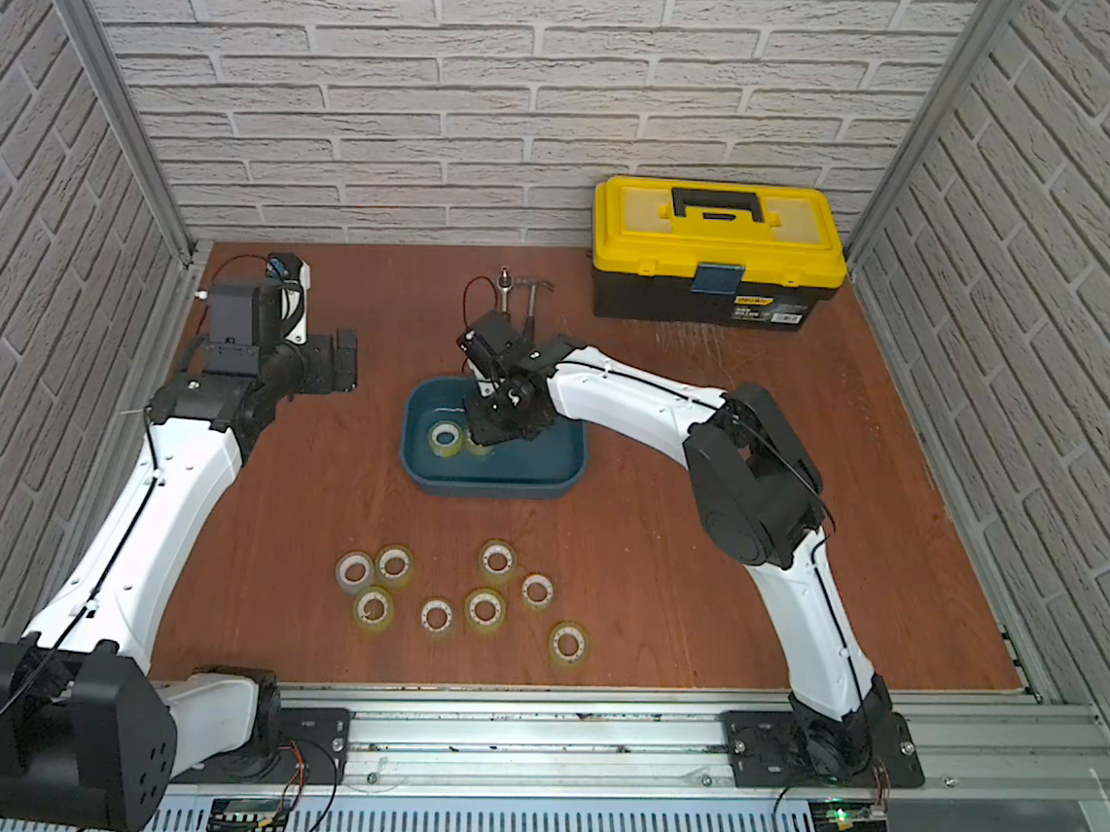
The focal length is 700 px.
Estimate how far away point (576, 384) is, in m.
0.686
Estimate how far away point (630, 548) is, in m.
0.893
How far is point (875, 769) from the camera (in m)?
0.742
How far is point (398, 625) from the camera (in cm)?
83.7
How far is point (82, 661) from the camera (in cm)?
41.0
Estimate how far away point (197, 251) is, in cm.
126.3
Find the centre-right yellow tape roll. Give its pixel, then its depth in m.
(537, 590), 0.863 m
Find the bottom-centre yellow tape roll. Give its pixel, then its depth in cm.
(485, 609), 84.6 cm
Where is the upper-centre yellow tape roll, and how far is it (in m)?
(497, 557), 0.885 m
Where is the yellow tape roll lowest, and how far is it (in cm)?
(568, 641), 82.8 cm
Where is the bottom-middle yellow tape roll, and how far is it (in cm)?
(436, 616), 84.7 cm
